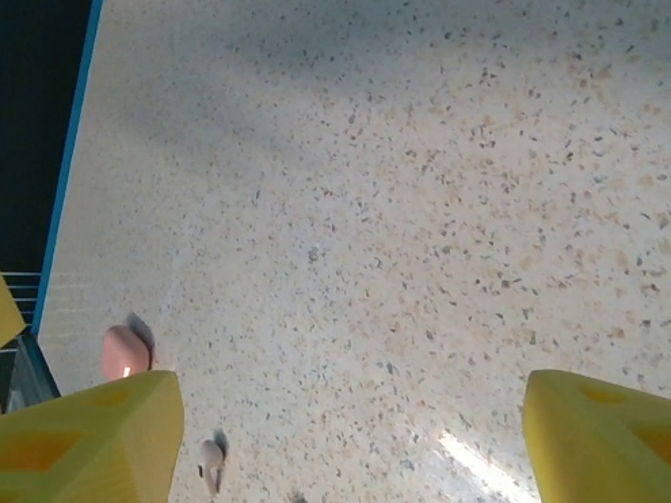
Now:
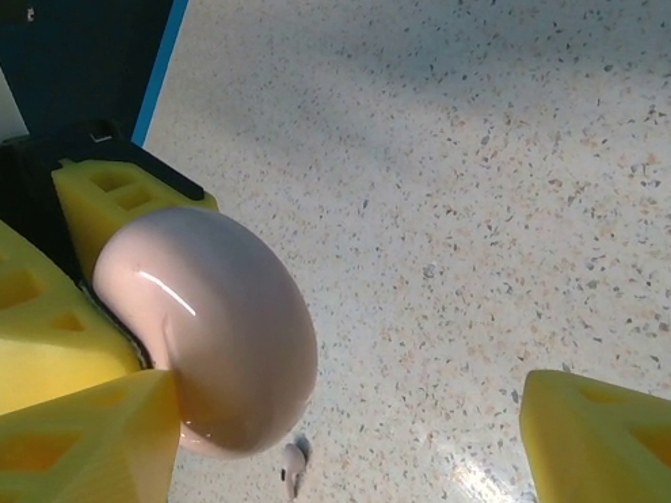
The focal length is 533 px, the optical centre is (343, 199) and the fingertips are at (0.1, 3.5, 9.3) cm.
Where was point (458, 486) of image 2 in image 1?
[349, 462]
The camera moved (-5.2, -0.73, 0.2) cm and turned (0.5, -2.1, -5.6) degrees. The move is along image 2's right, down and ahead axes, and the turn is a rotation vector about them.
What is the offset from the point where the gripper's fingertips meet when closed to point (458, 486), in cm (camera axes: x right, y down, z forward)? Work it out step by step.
Same point in image 1: (349, 462)
Lens distortion: small
Corrected for the turn = (349, 462) rotated by (-0.5, 2.1, 5.6) degrees = (343, 468)
Parallax in x = 343 − 458 = -115 px
Pixels from centre = 343 − 343 = 0 px
Depth = (focal length × move right − pixels from centre × move ahead) / parallax = (533 × (-5.2) − 0 × 0.2) / (-115) = (-2771.6 − 0) / (-115) = -2771.6 / (-115) = 24.1 cm
Right of the camera ≈ 5.3 cm
Down from the camera ≈ 13.1 cm
From the fingertips = (right, down, depth) − fingertips = (5.3, 13.1, 24.1) − (0.1, 3.5, 9.3) = (5.2, 9.6, 14.8) cm
Would closing now pinch that exact spot? no
